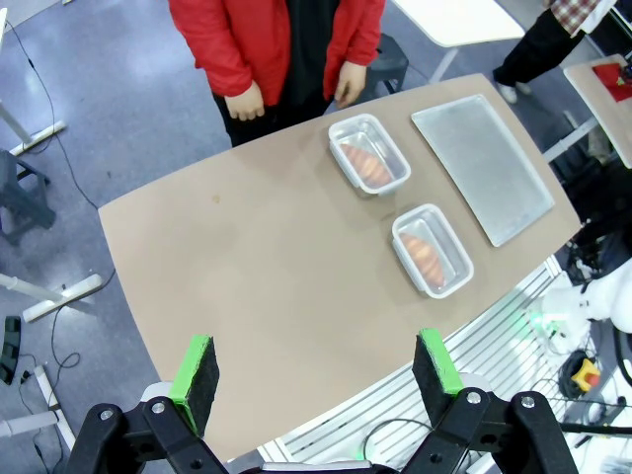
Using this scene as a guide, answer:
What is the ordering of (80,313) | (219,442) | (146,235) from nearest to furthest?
(219,442) → (146,235) → (80,313)

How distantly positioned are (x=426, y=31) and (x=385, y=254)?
2.724 ft

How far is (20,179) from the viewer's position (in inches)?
56.70

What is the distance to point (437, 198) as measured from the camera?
0.832 metres

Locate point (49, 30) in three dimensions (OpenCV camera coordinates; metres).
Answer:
(-2.062, -1.646, 1.852)

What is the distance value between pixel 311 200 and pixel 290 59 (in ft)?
1.078

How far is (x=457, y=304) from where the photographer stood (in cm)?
75.9

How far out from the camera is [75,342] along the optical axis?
4.538ft

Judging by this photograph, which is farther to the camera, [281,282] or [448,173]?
[448,173]

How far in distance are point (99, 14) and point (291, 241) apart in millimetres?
2626

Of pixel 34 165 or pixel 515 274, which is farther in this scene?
pixel 34 165

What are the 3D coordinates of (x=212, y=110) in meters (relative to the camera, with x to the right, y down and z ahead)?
(-0.564, -0.726, 1.822)

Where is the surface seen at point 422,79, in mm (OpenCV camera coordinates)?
(705, -1078, 2136)

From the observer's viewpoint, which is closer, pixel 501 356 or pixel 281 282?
pixel 281 282

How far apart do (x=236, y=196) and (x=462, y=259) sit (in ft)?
1.666

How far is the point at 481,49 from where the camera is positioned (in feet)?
7.811

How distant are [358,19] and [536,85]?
8.429ft

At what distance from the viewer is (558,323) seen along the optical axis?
2.874 feet

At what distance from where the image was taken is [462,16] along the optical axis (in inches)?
43.98

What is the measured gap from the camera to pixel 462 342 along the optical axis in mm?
879

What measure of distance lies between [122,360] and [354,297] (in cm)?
124.0

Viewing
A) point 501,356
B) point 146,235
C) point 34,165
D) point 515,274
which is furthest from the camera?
point 34,165

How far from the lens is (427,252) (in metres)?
0.740
